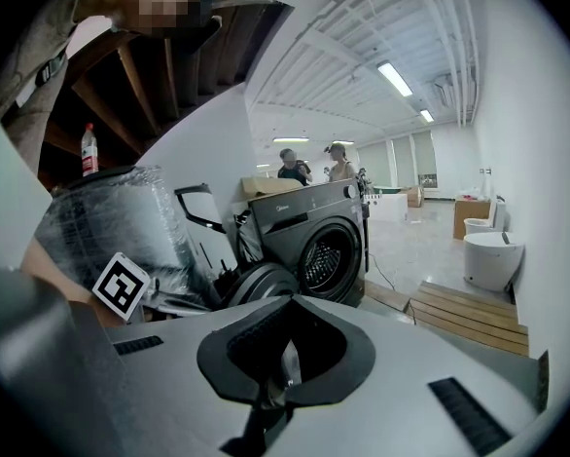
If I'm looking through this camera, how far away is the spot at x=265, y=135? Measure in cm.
382 centimetres from the camera.
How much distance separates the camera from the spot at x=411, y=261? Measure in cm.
The camera is 151 centimetres from the spot at x=411, y=261.
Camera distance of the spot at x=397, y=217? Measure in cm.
Approximately 286 centimetres.
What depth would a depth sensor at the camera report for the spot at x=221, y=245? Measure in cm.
About 123 centimetres from the camera.
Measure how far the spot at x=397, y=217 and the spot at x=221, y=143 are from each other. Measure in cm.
369 centimetres or so.
